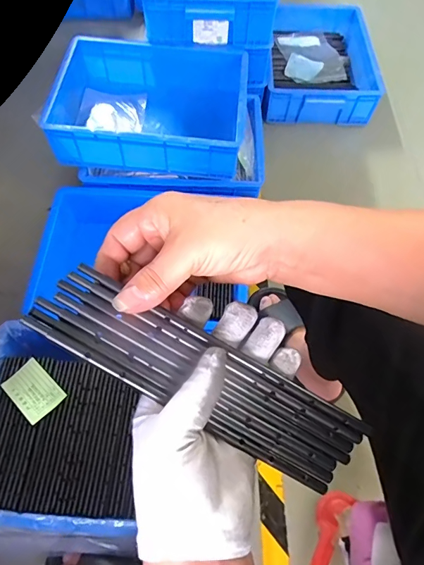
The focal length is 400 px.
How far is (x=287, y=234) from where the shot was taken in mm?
253

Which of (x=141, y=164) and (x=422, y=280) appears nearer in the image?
(x=422, y=280)

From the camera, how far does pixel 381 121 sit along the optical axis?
1097 mm

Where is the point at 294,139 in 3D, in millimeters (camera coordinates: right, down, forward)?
(239, -411, 1153)

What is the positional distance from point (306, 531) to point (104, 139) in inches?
31.61

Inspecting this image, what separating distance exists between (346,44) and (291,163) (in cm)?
46.5

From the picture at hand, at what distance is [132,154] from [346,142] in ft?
2.074

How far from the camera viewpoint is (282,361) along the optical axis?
0.898 feet

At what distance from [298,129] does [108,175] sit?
0.569 metres

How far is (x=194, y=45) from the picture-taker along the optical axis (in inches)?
37.50

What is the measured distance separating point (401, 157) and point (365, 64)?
30.6 cm

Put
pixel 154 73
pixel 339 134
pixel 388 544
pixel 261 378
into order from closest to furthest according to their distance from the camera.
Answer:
pixel 261 378
pixel 388 544
pixel 154 73
pixel 339 134

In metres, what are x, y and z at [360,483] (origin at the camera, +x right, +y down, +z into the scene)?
(0.261, 0.353, 0.702)

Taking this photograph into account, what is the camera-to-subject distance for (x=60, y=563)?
22.83 inches

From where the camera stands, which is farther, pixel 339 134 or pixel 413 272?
pixel 339 134

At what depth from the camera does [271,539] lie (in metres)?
0.658

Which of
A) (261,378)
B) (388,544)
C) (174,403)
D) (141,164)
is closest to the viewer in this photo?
(174,403)

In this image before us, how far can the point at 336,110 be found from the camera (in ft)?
3.554

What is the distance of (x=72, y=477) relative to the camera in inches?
23.67

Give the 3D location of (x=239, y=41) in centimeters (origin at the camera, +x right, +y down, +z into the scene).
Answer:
(6.4, -56.8, 94.4)

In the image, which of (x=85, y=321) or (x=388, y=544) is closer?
(x=85, y=321)

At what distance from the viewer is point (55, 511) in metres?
0.578

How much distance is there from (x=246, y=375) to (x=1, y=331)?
1.906ft
